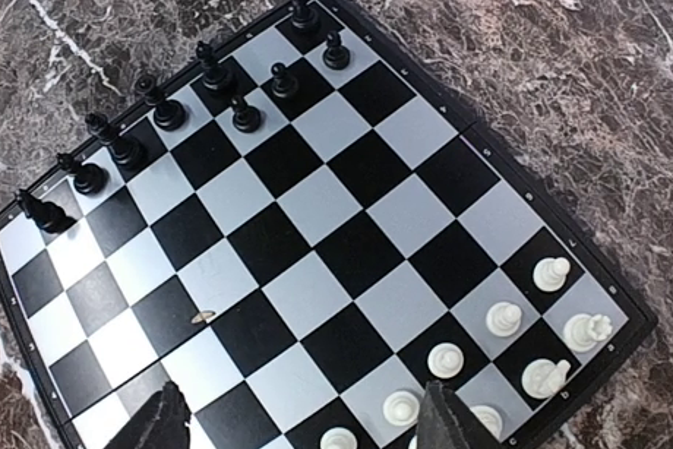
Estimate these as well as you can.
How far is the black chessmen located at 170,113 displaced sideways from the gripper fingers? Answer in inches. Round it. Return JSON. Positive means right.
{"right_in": -3}
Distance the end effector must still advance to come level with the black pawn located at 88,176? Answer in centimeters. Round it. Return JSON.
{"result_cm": 18}
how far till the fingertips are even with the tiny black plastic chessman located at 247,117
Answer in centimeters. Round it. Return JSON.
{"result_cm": 19}
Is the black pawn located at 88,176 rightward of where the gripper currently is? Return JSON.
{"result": false}
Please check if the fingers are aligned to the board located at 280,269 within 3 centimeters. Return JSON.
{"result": false}
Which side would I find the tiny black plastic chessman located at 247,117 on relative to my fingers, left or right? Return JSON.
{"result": "left"}
